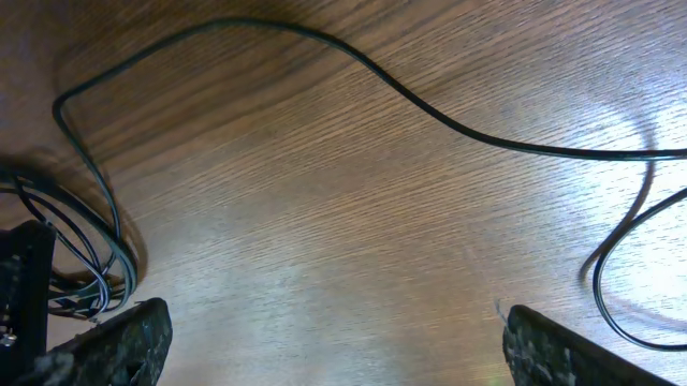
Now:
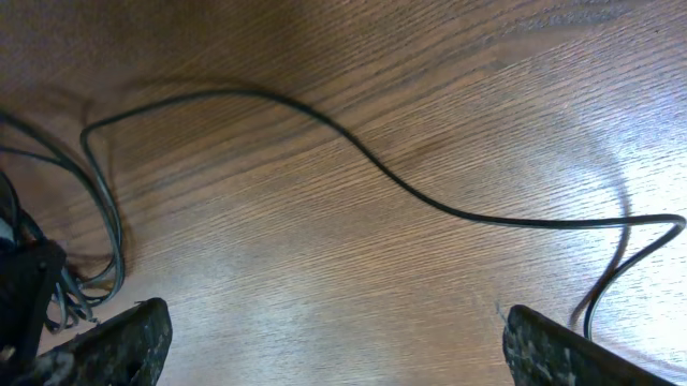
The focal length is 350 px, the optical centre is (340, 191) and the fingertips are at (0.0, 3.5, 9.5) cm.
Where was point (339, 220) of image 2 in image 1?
[323, 175]
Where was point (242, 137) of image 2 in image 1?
[214, 88]
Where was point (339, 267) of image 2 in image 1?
[325, 225]
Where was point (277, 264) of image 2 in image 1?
[260, 225]
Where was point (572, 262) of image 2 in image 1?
[567, 210]
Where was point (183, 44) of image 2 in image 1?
out of view
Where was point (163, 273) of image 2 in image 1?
[145, 240]
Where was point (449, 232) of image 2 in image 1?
[438, 183]
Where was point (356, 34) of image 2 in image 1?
out of view
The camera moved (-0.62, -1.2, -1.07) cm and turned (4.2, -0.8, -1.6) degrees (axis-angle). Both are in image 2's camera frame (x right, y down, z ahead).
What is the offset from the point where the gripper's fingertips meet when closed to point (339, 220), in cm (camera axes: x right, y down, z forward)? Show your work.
Same point in image 1: (323, 175)
Lens distortion: small
With the camera's turn undone = (323, 175) rotated by (-4.2, 0.8, 1.6) degrees = (328, 200)
Parallax in y = 200 - 220 = -20 px
Pixels from centre = 200 - 191 = 9 px
Depth = (focal length * move down - pixels from centre * move ahead) / parallax = (350 * (-1.2) - 9 * (-1.07)) / (-20) = (-420 - (-9.63)) / (-20) = -410.37 / (-20) = 20.5 cm
Right of the camera = (x - centre x) * depth / focal length = (339 - 340) * 20.5 / 350 = -0.1 cm
Down from the camera = (y - centre y) * depth / focal length = (220 - 191) * 20.5 / 350 = 1.7 cm
From the fingertips = (right, down, depth) - fingertips = (-0.1, 1.7, 20.5) - (0.0, 3.5, 9.5) = (-0.1, -1.8, 11.0) cm
Would the fingertips close on that exact spot? no
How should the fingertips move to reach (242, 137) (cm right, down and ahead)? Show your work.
Same point in image 1: (214, 88)
Lens distortion: small
With the camera's turn undone = (214, 88) rotated by (-4.2, 0.8, 1.6) degrees = (224, 112)
Parallax in y = 112 - 137 = -25 px
Pixels from centre = 112 - 191 = -79 px
Depth = (focal length * move down - pixels from centre * move ahead) / parallax = (350 * (-1.2) - (-79) * (-1.07)) / (-25) = (-420 - 84.53) / (-25) = -504.53 / (-25) = 20.2 cm
Right of the camera = (x - centre x) * depth / focal length = (242 - 340) * 20.2 / 350 = -5.7 cm
Down from the camera = (y - centre y) * depth / focal length = (137 - 191) * 20.2 / 350 = -3.1 cm
From the fingertips = (right, down, depth) - fingertips = (-5.7, -3.1, 20.2) - (0.0, 3.5, 9.5) = (-5.7, -6.6, 10.7) cm
Would the fingertips close on that exact spot? no
